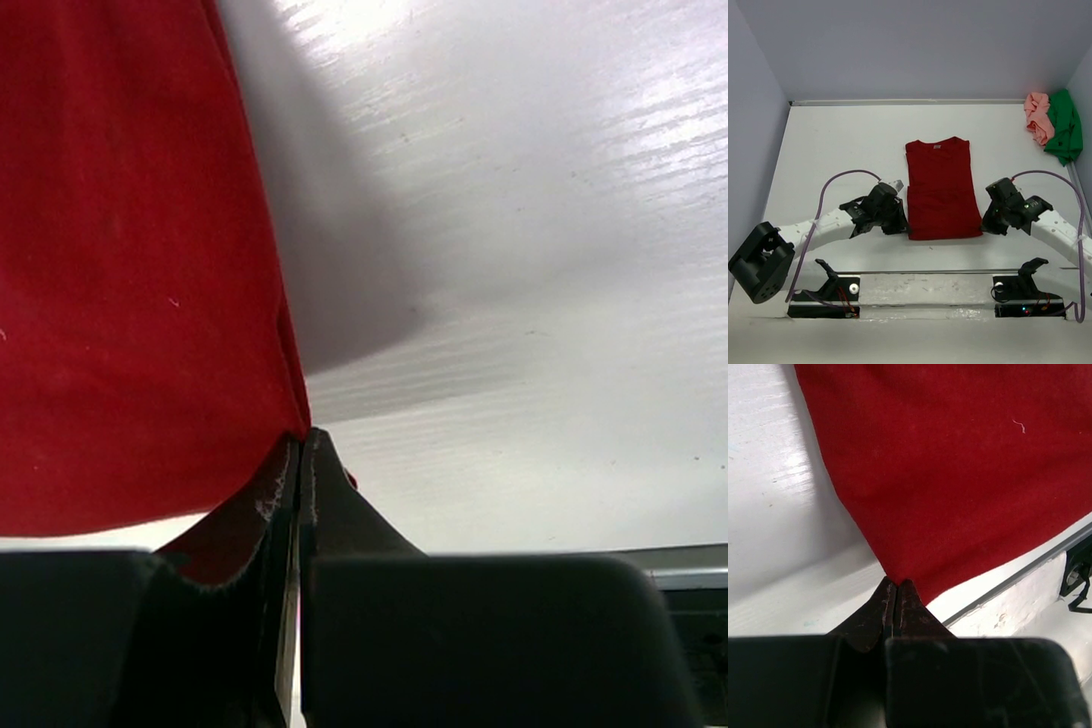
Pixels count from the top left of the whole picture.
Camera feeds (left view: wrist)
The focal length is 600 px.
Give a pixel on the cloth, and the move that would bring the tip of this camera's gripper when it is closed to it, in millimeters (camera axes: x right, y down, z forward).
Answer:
[52,258], offset (-85, -54, 37)

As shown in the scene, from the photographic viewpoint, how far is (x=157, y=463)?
0.685 ft

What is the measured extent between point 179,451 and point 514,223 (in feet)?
0.427

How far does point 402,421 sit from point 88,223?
0.121m

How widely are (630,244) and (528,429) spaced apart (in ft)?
0.223

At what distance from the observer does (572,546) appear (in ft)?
0.738

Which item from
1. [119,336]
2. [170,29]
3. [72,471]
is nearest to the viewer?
[170,29]

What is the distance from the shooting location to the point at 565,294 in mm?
174

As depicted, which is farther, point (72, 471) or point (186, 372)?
point (72, 471)

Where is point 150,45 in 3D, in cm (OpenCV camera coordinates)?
(-5.4, -8.1, 14.9)

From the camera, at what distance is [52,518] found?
23.7 centimetres

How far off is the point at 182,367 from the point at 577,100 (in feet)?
0.438

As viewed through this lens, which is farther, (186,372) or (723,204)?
(186,372)

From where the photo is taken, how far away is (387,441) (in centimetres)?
21.9

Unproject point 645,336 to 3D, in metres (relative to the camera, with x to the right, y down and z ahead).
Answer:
(0.080, -0.008, 0.175)

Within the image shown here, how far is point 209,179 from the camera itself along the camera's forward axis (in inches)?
6.40

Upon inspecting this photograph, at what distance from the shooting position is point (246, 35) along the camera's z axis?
0.155 m

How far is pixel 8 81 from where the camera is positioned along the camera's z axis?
6.35 inches
